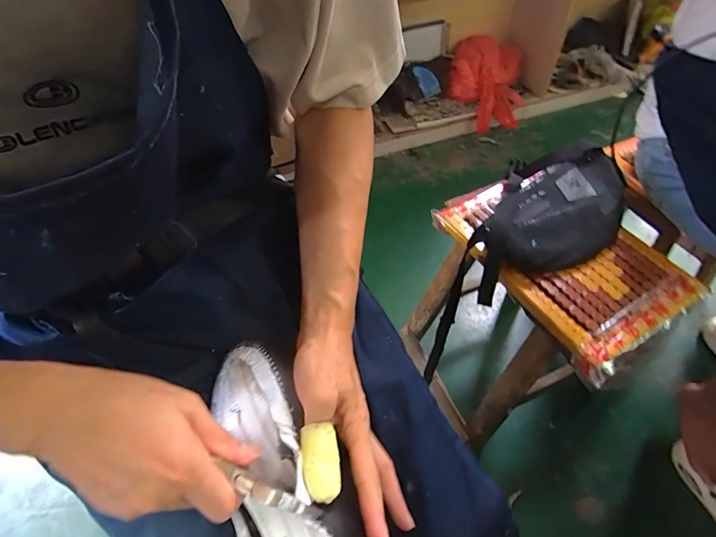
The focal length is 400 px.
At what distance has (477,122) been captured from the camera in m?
1.592

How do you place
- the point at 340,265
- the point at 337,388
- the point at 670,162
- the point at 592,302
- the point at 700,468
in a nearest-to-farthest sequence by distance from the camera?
the point at 337,388 → the point at 340,265 → the point at 592,302 → the point at 670,162 → the point at 700,468

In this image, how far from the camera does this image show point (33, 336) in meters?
0.349

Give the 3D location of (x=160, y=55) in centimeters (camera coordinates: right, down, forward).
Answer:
(-8.8, -9.5, 18.0)

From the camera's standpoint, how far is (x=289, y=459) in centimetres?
31.5

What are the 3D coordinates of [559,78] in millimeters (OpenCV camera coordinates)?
(840, -791, 1675)

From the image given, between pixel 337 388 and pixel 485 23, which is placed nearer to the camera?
pixel 337 388

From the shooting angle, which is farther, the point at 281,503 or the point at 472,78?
the point at 472,78

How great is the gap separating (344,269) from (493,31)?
155.0 cm

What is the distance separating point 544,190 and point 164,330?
24.81 inches

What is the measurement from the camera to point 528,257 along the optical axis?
2.009 ft

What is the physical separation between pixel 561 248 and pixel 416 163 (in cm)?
101.9

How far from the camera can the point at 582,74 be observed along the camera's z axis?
168.7cm

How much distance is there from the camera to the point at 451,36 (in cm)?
157.8

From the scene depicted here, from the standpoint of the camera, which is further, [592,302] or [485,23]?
[485,23]

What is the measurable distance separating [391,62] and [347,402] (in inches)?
12.43

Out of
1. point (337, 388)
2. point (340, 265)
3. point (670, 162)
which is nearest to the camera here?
point (337, 388)

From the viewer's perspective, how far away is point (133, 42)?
0.223 m

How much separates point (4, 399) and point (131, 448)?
0.256 feet

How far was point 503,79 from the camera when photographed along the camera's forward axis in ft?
5.214

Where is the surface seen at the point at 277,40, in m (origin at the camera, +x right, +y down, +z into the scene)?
(-0.061, -0.172, 0.304)

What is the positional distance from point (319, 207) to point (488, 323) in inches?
32.57

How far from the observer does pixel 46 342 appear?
347 millimetres
